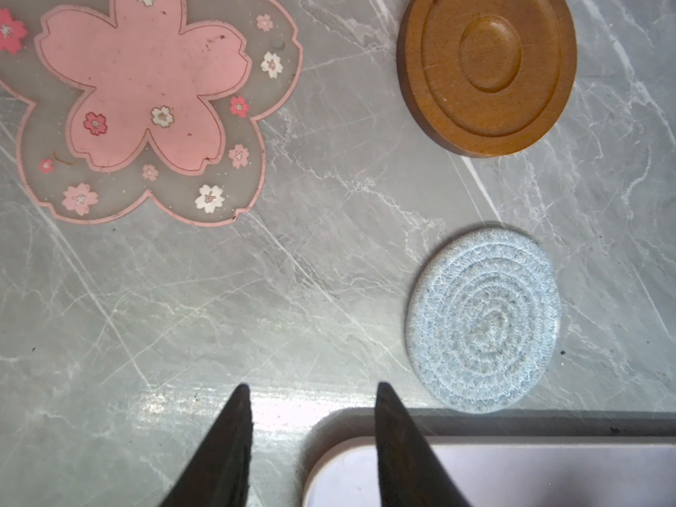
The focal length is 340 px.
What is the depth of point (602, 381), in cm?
23.2
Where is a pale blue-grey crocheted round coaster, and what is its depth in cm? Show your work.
Pixel: (483, 303)
Opposite edges: (457, 409), (509, 230)
Size in the image = sqrt((509 - 457)**2 + (409 - 230)**2) = 186 px
Real size ~ 10.9 cm
Depth = focal length * real size / size in the image = 340 * 10.9 / 186 = 19.9 cm
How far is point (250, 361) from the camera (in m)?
0.191
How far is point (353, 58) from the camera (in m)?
0.190
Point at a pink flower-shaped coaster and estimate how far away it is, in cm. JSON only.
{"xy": [147, 58], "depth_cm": 17.1}
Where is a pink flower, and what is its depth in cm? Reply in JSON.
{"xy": [8, 31], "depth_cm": 16.0}
